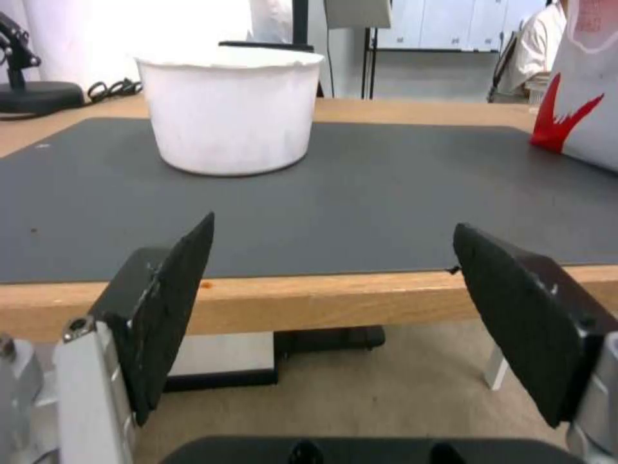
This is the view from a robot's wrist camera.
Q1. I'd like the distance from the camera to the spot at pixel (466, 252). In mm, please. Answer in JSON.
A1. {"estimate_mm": 122}

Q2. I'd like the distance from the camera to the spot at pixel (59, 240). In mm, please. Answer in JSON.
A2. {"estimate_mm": 245}

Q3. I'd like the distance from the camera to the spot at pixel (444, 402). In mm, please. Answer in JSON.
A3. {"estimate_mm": 1115}

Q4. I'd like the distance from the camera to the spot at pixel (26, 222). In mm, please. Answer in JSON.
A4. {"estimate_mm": 261}

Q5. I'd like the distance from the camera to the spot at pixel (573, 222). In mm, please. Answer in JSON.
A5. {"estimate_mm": 311}

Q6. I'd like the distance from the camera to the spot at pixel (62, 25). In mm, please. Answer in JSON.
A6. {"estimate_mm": 701}

